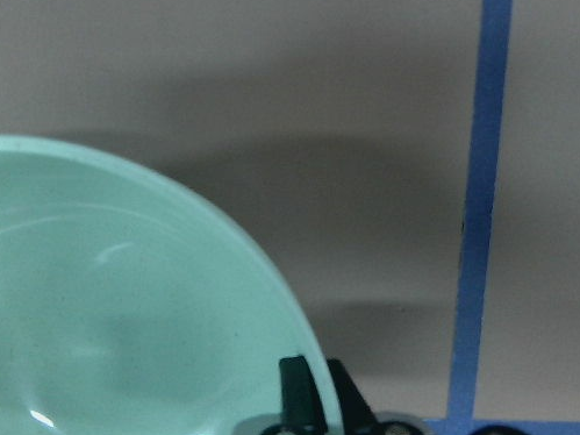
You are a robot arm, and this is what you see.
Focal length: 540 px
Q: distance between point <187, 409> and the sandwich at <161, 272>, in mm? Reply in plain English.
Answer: There isn't a sandwich in this view.
please estimate depth for point <164, 399>
[mm] Reply in plain English.
Answer: Relative to the camera, point <164, 399> sits at a depth of 182 mm.
What depth would a depth sensor at the camera report for point <8, 31>, in mm? Reply in plain English.
Answer: The distance between the lens and point <8, 31> is 169 mm.
At which pixel can you see the green bowl, and how far away, in mm?
Answer: <74, 314>, 175 mm
